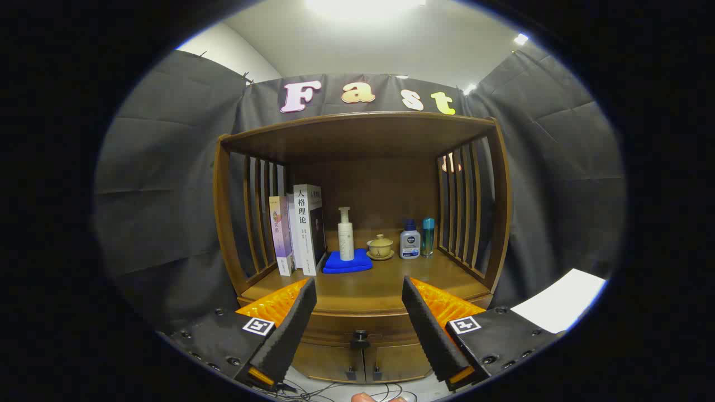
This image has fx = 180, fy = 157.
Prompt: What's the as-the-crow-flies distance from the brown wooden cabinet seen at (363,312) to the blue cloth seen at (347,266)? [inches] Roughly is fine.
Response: 7 in

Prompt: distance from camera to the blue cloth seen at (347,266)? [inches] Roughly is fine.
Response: 18 in

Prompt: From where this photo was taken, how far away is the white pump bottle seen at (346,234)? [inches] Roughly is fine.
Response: 20 in

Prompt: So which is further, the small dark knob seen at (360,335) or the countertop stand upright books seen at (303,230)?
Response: the countertop stand upright books

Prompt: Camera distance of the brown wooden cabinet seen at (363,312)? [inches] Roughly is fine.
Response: 11 in

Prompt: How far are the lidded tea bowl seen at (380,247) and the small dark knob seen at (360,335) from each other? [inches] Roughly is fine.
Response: 12 in

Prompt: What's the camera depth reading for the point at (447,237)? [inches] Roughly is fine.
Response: 20 in

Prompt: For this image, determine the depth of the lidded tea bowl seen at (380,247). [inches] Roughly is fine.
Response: 20 in

